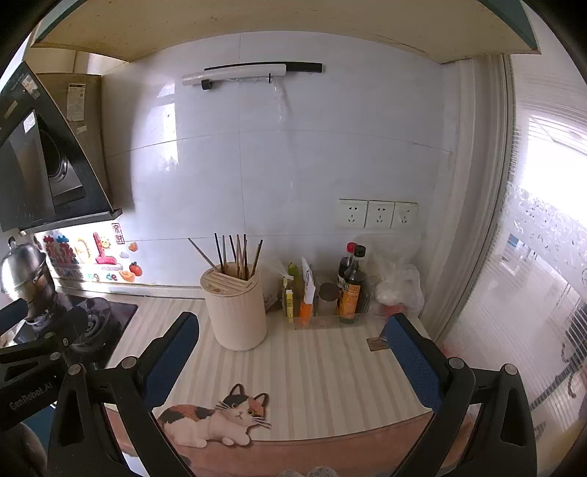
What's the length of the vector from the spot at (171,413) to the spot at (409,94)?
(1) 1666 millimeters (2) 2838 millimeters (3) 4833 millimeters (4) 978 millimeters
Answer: 4
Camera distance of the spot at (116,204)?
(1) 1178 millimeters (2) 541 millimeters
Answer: 2
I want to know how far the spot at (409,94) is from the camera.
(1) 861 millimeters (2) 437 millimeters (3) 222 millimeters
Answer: 2
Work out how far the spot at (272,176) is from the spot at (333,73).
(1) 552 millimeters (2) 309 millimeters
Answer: 2
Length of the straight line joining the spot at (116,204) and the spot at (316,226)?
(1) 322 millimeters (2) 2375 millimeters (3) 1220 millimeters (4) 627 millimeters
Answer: 4
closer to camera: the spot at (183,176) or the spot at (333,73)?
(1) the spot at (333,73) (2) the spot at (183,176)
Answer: 1
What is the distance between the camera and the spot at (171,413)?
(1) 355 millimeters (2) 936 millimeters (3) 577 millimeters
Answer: 1
